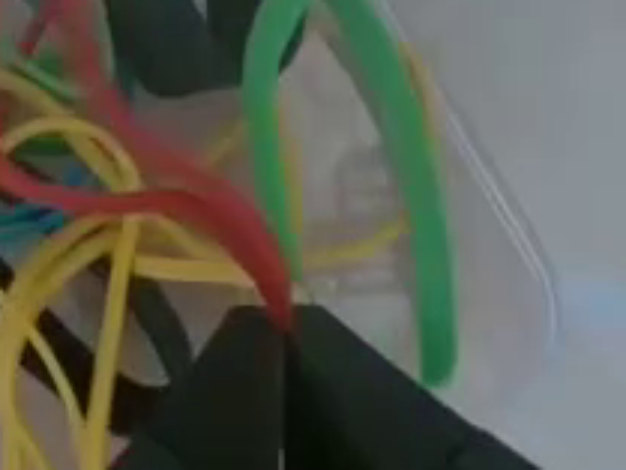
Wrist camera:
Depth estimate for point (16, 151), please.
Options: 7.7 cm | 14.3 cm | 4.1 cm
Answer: 14.3 cm
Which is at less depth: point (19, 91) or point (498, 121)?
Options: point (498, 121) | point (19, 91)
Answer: point (19, 91)
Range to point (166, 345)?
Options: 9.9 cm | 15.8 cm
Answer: 15.8 cm
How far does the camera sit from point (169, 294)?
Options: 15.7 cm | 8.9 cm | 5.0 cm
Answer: 15.7 cm
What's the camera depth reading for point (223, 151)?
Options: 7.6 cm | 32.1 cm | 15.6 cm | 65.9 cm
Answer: 15.6 cm
